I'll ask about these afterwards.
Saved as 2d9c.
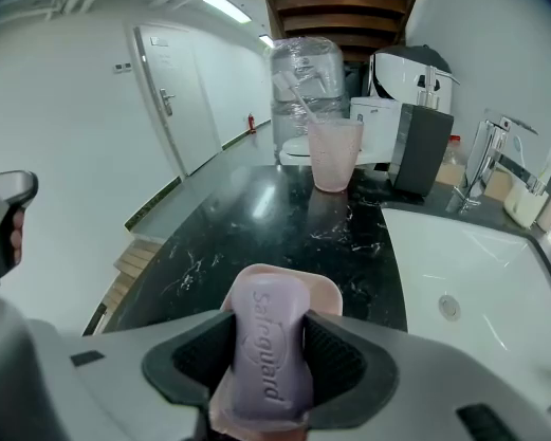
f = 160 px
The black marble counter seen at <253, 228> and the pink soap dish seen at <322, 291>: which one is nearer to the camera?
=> pink soap dish
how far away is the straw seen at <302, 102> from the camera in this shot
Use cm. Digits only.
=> 18.6
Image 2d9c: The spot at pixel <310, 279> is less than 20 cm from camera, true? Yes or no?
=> Yes.
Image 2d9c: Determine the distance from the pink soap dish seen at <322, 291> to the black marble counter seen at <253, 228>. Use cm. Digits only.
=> 11.1
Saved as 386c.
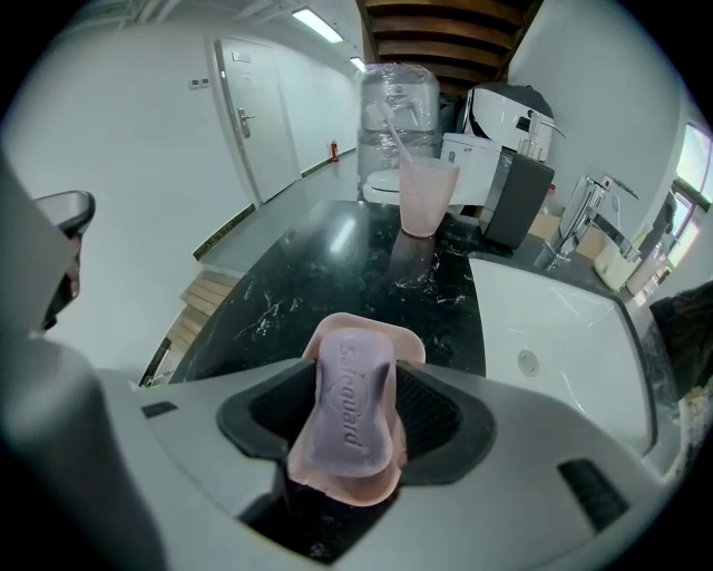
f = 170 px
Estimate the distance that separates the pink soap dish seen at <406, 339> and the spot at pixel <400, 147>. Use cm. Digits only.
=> 21.3
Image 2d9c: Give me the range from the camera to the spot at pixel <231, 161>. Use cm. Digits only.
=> 219.7
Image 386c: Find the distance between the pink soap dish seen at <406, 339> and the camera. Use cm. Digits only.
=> 12.2
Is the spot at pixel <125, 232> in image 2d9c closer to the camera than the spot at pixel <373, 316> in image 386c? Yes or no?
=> No.
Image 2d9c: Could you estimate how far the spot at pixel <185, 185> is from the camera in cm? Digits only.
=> 180.2
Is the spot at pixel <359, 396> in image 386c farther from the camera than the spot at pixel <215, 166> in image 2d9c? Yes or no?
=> No.
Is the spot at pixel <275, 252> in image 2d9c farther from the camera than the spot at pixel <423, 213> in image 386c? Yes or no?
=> No.
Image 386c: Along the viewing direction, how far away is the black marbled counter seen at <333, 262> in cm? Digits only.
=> 20.4
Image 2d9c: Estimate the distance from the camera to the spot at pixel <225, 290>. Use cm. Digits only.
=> 13.4
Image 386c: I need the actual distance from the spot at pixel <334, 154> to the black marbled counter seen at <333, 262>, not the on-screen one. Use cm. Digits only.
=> 394.4
